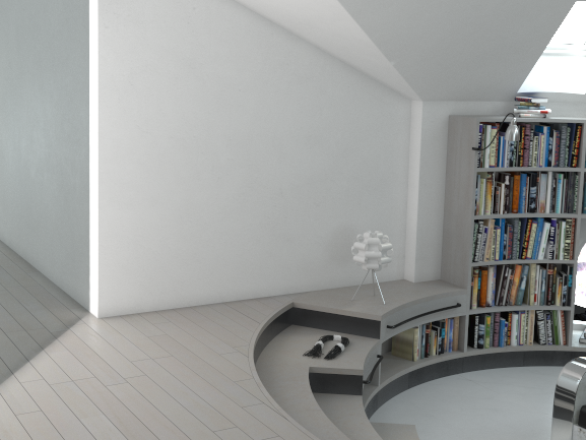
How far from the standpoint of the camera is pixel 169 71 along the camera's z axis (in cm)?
610

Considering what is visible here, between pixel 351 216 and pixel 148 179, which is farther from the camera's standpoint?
pixel 351 216

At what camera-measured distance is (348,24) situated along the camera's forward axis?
5759mm

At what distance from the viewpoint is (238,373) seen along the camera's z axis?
17.0 ft

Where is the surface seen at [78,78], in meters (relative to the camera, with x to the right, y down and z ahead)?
(-1.49, -0.98, 6.19)

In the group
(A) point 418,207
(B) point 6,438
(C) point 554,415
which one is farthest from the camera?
(A) point 418,207

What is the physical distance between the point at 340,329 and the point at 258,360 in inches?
33.7

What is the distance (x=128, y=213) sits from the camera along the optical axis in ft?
20.1

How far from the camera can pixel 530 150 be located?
725cm

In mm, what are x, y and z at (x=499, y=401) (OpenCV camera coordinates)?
(1526, 1343, 6743)

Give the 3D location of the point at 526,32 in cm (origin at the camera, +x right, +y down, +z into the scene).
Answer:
(167, -135, 640)

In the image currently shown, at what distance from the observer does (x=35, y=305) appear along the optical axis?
641cm

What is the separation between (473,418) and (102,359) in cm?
269

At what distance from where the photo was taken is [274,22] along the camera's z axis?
6.45 meters

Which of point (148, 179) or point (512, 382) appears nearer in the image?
point (148, 179)

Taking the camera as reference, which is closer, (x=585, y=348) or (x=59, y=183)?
(x=59, y=183)

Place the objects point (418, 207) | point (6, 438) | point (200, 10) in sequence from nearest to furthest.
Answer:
point (6, 438) → point (200, 10) → point (418, 207)

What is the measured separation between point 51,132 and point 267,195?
1.74 meters

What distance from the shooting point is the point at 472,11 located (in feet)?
19.4

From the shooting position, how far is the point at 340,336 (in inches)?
251

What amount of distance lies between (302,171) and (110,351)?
210cm

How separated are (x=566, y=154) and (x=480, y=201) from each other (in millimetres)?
829

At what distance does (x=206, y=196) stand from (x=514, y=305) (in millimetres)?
2799
